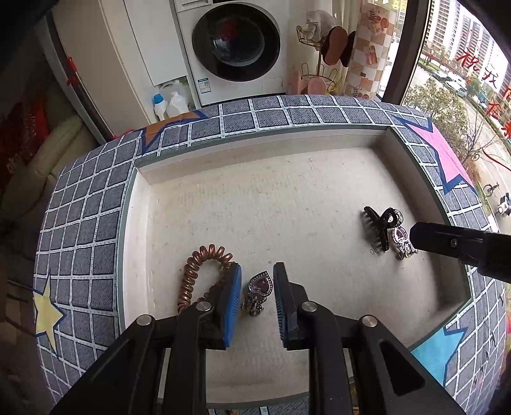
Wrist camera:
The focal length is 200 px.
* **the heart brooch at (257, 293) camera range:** 0.13 meters
